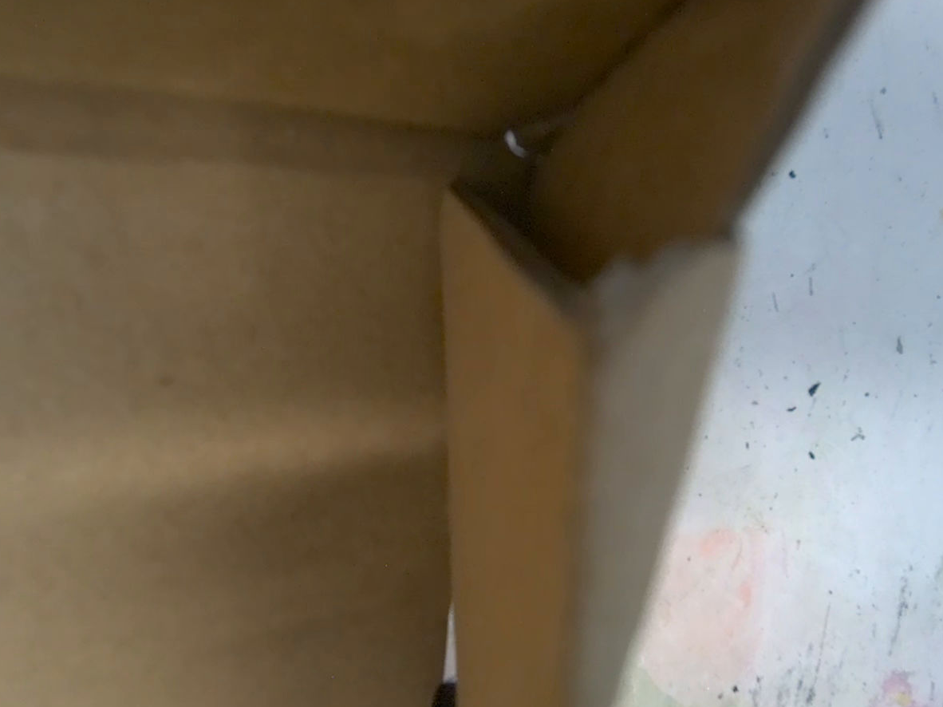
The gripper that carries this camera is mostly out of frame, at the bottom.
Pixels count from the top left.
Q: Left or right: where is the cardboard at 80,148 relative to the jaws?
A: Pretty sure it's left.
Q: From the camera's perspective on the wrist, up or down to point at the cardboard at 80,148?
A: Up.
Q: if the hand moves 0.4 in straight ahead, does it still fall short of the cardboard at 80,148
A: Yes
